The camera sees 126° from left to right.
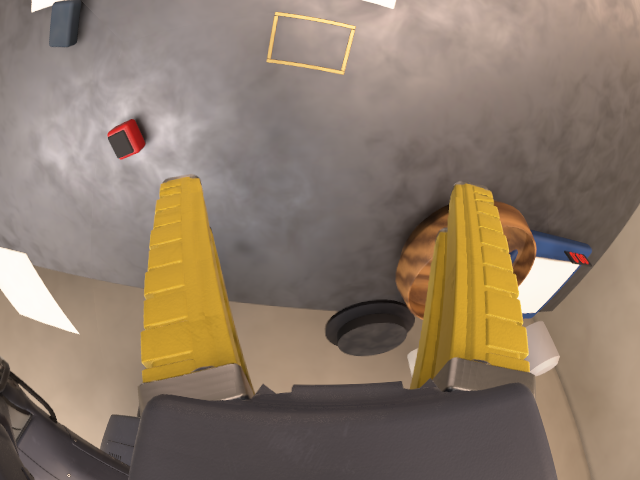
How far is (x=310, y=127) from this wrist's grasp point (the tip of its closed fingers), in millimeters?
275

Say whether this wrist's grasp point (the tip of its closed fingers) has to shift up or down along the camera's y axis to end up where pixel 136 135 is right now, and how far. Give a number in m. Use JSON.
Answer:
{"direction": "up", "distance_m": 0.136}

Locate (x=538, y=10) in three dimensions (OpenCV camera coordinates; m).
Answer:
(0.319, -0.336, 0.243)

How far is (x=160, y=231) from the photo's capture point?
0.305 ft

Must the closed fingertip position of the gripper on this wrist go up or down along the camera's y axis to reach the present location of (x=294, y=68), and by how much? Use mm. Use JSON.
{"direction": "up", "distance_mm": 203}

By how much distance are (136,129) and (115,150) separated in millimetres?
44

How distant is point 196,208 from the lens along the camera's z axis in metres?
0.107

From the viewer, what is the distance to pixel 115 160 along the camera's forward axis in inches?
15.06

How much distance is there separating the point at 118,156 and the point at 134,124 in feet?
0.172

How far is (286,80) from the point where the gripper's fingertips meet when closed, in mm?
272

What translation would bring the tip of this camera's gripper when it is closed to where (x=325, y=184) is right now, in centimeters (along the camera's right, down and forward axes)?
(0.4, -7.1, 30.0)

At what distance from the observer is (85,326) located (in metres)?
1.111

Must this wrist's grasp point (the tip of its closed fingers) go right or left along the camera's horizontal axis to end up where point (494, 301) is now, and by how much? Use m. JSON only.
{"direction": "right", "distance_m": 0.047}

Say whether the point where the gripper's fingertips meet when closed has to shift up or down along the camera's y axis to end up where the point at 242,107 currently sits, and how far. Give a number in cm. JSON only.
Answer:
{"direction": "up", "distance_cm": 16.3}

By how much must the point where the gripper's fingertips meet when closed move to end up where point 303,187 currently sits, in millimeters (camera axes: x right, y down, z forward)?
(-30, -67, 302)

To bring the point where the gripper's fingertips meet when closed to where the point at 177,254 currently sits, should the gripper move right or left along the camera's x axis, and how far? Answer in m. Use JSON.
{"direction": "left", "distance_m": 0.049}

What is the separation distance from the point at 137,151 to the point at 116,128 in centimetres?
4.9

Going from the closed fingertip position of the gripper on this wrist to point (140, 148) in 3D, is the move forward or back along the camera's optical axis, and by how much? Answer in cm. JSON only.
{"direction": "forward", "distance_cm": 20.9}

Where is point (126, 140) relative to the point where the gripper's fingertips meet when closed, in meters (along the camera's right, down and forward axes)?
(-0.276, -0.125, 0.184)

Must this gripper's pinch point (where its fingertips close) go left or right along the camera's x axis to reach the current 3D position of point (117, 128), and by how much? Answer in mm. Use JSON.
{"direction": "left", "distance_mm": 292}
